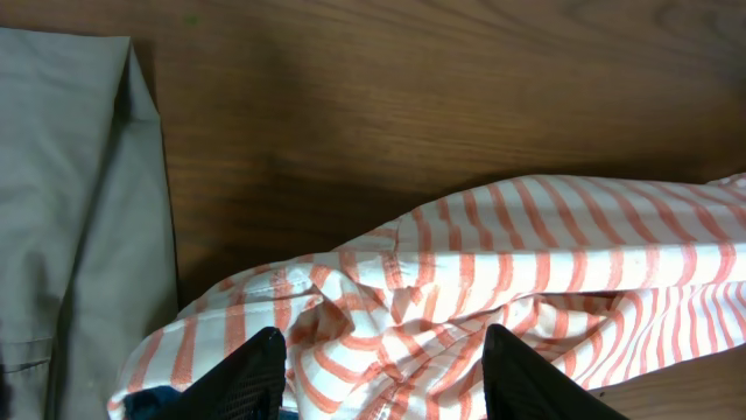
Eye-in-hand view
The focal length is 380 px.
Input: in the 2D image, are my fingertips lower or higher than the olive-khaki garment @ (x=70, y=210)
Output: lower
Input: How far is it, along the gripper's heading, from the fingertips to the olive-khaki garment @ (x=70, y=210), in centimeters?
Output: 10.7
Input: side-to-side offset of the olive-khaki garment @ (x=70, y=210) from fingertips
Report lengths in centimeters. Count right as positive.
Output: -16.2
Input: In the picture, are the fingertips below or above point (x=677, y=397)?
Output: above
